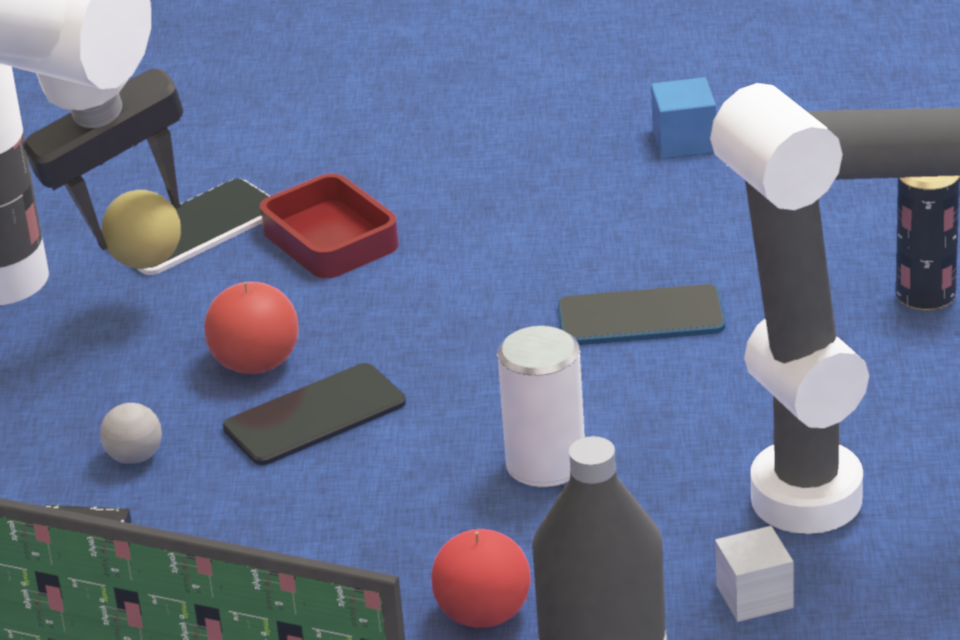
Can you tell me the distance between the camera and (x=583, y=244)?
2.69 m

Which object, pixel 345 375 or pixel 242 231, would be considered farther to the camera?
pixel 242 231

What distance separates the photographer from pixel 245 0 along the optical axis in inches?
123.04

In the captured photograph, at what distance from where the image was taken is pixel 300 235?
2682 millimetres

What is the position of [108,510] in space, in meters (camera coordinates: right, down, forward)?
(-0.301, 0.154, 2.362)

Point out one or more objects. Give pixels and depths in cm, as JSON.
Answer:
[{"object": "tray", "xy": [329, 225], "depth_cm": 274.1}, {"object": "phone", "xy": [313, 413], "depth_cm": 248.9}]

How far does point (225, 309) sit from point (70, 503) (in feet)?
0.73

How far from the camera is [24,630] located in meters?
1.83

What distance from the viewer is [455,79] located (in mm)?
2957

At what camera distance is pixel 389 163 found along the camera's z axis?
283.1cm

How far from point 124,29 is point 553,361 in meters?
0.45

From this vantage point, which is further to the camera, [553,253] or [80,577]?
[553,253]

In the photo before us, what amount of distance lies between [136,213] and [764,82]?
69.5 centimetres

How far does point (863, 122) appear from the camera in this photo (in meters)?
2.15

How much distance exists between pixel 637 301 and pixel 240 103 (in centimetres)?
55.7

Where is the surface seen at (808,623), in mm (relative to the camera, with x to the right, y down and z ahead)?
(252, 233, 2237)

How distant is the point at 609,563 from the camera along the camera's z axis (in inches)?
75.96
